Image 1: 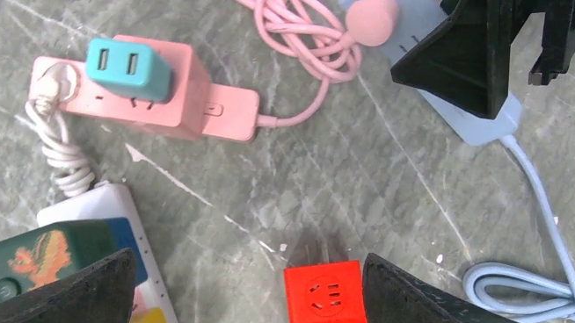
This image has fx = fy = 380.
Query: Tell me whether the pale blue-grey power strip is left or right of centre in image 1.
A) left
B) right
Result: B) right
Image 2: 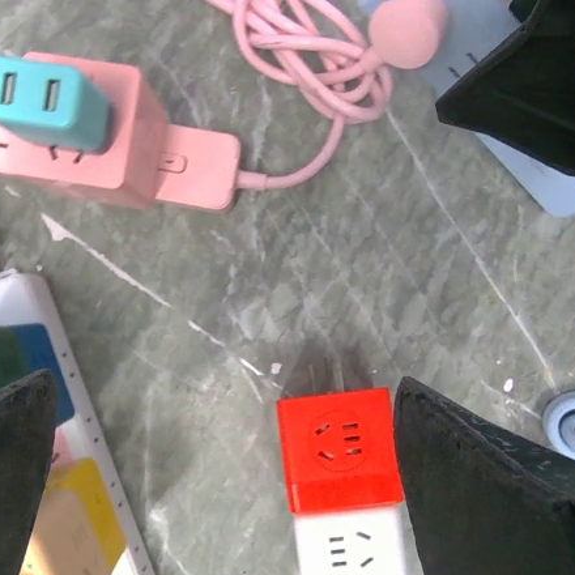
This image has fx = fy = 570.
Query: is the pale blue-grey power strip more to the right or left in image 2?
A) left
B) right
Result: B) right
